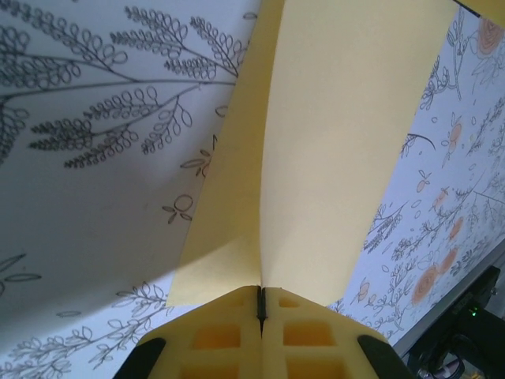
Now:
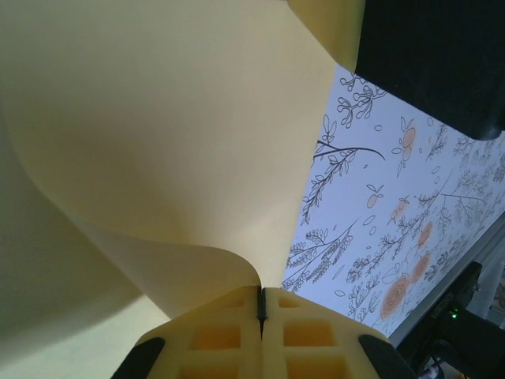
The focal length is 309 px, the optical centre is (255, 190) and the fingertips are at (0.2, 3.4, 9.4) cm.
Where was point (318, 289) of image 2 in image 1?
[370, 260]
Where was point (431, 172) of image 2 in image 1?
[468, 168]
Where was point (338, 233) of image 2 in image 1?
[393, 210]
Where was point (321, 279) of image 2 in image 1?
[374, 251]
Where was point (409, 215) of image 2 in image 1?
[446, 207]
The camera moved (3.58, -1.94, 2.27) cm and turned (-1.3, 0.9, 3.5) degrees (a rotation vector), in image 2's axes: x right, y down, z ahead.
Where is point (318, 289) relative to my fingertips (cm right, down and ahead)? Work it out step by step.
Match in image 1: (370, 260)
Lens distortion: small
With the camera's turn undone = (370, 260) rotated by (1.3, -0.9, -3.5) degrees = (368, 245)
Parallax in x = 368 − 318 = 50 px
Pixels from centre = 368 − 255 = 113 px
Depth = (focal length × move right − pixels from centre × move ahead) / parallax = (309 × 3.58 − 113 × 2.27) / 50 = (1106.22 − 256.51) / 50 = 849.71 / 50 = 17.0 cm
Right of the camera = (x − centre x) × depth / focal length = (318 − 255) × 17.0 / 309 = 3.5 cm
Down from the camera = (y − centre y) × depth / focal length = (289 − 190) × 17.0 / 309 = 5.4 cm
From the fingertips = (right, down, depth) − fingertips = (3.5, 5.4, 17.0) − (0.2, 3.4, 9.4) = (3.3, 2.0, 7.6) cm
Between the fingers? no
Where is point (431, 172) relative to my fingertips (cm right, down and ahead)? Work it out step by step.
Match in image 1: (468, 168)
Lens distortion: small, but the parallax is too slight for a reliable depth
Depth ≈ 21.0 cm
Right of the camera = (x − centre x) × depth / focal length = (431 − 255) × 21.0 / 309 = 12.0 cm
Down from the camera = (y − centre y) × depth / focal length = (172 − 190) × 21.0 / 309 = -1.2 cm
From the fingertips = (right, down, depth) − fingertips = (12.0, -1.2, 21.0) − (0.2, 3.4, 9.4) = (11.8, -4.6, 11.6) cm
Between the fingers? no
